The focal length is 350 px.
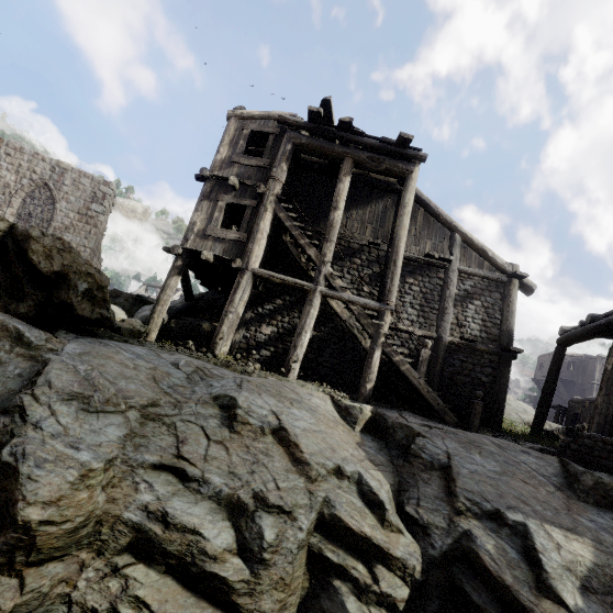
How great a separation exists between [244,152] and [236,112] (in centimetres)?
146

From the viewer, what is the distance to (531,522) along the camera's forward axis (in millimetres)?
6082

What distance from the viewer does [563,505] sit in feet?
21.8

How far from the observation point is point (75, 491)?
438cm

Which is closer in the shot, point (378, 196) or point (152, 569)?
point (152, 569)

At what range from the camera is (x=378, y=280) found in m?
13.8

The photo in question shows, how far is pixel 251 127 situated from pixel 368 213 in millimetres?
5375

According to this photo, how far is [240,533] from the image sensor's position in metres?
5.24

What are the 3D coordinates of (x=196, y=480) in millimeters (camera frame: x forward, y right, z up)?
(5442, -1748, -2762)

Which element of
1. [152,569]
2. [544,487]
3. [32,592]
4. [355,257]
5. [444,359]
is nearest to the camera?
[32,592]

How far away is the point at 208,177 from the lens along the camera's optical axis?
12.2 m

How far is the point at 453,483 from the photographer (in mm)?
7046

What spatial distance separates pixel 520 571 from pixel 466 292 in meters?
9.90

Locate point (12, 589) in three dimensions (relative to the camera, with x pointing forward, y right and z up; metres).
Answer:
(3.87, -3.36, -3.24)

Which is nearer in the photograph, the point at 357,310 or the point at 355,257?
the point at 357,310

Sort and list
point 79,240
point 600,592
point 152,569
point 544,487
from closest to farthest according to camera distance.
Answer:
point 152,569, point 600,592, point 544,487, point 79,240

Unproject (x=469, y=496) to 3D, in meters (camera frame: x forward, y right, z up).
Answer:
(6.68, 3.19, -3.71)

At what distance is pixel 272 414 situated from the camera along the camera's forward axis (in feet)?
22.8

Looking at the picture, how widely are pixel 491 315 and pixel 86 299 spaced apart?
13.2 m

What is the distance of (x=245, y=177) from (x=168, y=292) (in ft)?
15.6

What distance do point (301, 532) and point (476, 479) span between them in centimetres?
390

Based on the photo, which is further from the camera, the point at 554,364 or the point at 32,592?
the point at 554,364

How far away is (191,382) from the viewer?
719 centimetres
